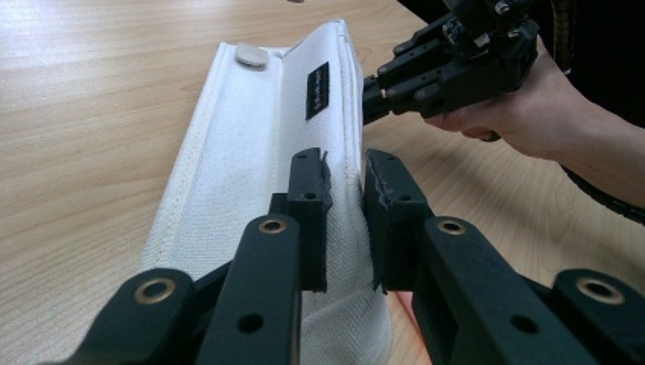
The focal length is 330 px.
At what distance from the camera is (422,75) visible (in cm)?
22.4

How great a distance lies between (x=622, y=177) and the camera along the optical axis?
0.740ft

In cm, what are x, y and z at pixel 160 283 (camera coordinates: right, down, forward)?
(-3.0, 1.9, 6.1)

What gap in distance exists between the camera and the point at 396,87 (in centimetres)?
23.1

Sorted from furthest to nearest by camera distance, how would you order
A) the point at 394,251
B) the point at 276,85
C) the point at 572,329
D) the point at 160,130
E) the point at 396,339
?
the point at 276,85
the point at 160,130
the point at 396,339
the point at 394,251
the point at 572,329

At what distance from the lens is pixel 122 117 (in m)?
0.205

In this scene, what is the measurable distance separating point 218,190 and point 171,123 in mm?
67

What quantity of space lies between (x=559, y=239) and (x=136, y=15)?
42.3 cm

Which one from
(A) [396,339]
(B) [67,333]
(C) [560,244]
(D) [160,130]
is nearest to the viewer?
(B) [67,333]

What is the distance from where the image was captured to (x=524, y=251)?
0.903 ft

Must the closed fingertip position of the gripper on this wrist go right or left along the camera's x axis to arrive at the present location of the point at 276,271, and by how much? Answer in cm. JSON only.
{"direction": "left", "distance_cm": 1.9}

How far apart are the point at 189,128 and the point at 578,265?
34.1cm

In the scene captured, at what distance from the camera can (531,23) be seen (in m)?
0.202

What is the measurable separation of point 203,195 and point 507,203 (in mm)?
272

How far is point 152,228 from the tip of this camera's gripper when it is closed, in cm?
11.2

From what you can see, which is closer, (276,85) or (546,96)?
(546,96)

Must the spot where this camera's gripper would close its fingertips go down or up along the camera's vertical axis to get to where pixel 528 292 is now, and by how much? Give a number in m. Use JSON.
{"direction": "down", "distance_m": 0.017}

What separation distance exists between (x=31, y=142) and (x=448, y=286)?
0.215 metres

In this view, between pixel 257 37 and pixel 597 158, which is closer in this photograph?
pixel 597 158

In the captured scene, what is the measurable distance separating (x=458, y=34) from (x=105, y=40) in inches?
9.97

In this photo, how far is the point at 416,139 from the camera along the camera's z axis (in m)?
0.319

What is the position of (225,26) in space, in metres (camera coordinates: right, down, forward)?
(-0.093, -0.149, 0.314)

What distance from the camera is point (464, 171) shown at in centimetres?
31.6

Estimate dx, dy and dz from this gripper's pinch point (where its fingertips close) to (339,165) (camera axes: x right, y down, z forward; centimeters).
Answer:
(-0.3, -0.9, 2.0)

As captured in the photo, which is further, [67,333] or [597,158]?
[597,158]

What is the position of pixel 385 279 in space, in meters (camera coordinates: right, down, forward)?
(0.017, 0.026, 0.088)

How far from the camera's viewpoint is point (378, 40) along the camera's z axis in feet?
1.418
